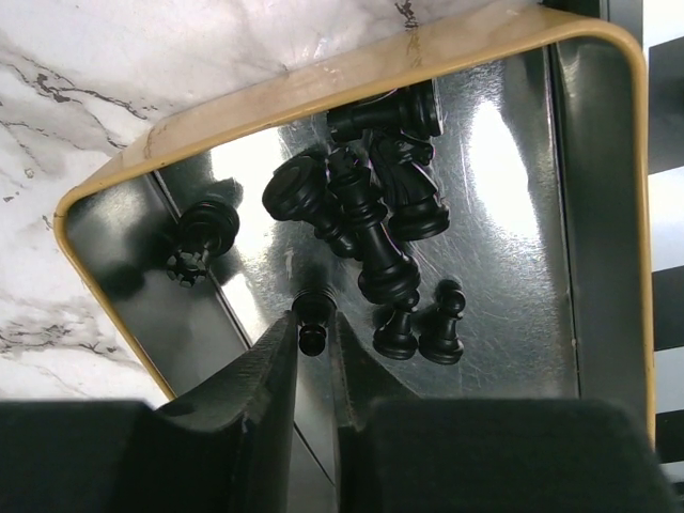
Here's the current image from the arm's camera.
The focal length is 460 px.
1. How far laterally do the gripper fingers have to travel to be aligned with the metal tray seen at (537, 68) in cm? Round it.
Right 6 centimetres
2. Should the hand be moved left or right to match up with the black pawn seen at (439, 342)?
Right
